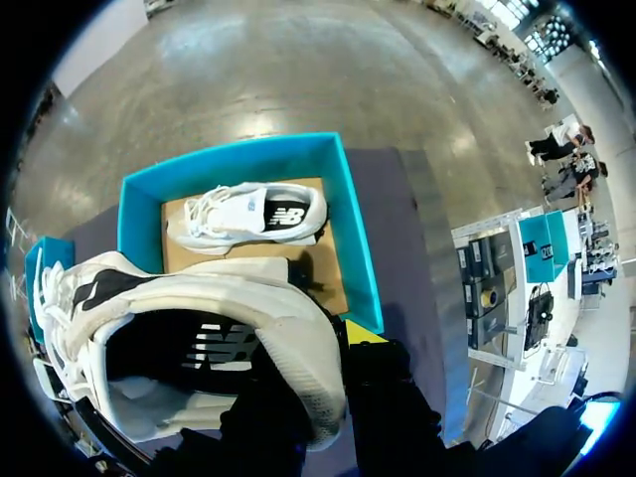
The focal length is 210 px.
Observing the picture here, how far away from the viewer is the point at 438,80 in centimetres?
185.0

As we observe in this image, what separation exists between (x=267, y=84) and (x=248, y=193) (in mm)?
1575

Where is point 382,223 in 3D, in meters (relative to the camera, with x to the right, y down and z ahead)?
(0.106, -0.045, 0.434)

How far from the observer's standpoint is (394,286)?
420 mm

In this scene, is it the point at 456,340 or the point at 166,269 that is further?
the point at 456,340

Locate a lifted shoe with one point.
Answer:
[233, 289]

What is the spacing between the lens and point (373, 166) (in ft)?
1.478

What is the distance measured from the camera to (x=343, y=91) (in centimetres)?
140.8

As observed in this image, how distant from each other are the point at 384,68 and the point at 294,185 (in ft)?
7.602

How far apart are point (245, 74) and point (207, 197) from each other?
1.545 metres

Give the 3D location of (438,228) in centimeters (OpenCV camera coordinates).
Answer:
(26.4, -4.0, 47.0)

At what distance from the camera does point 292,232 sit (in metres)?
0.297

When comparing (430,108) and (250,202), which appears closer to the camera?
(250,202)

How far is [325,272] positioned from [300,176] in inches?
7.59

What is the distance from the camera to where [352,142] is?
1352 mm

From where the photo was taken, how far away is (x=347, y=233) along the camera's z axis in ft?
1.042

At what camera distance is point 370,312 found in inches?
11.16

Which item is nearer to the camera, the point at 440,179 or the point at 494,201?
the point at 440,179
